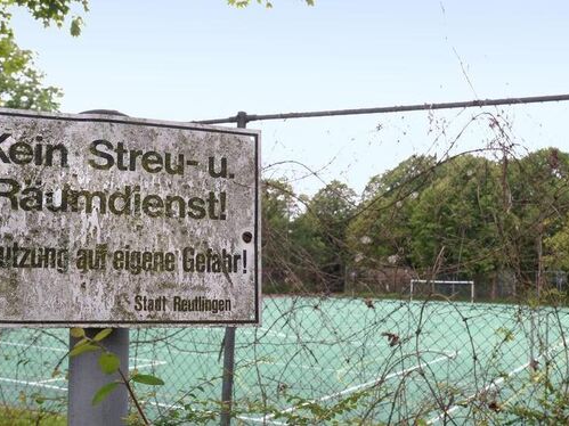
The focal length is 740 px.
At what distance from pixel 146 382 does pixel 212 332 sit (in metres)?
3.41

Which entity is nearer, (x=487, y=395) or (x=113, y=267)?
(x=113, y=267)

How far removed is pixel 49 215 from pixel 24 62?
33.7 feet

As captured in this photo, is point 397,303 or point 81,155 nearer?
point 81,155

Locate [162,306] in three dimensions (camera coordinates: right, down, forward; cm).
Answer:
(-36, 28, 220)

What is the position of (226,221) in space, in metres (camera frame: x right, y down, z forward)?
(-0.18, 0.03, 2.29)

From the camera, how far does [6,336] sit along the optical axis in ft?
20.3

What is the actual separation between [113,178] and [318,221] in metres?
2.35

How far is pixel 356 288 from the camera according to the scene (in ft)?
13.9

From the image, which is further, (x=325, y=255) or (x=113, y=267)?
(x=325, y=255)

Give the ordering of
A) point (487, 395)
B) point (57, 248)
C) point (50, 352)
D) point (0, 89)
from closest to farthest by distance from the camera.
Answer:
point (57, 248) → point (487, 395) → point (50, 352) → point (0, 89)

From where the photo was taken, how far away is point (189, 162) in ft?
7.53

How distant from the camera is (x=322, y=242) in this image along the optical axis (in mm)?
4480

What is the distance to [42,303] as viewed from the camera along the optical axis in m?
2.11

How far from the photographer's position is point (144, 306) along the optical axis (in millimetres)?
2182

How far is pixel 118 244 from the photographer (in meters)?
2.16

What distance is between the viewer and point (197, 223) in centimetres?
225

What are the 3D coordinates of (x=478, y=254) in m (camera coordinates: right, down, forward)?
(1.05, 0.22, 4.00)

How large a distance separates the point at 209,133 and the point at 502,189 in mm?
2053

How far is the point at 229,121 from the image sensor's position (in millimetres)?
4473

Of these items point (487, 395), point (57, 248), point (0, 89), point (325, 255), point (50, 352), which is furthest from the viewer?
point (0, 89)

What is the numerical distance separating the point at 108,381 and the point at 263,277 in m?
2.20

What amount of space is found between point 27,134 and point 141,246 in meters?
0.46
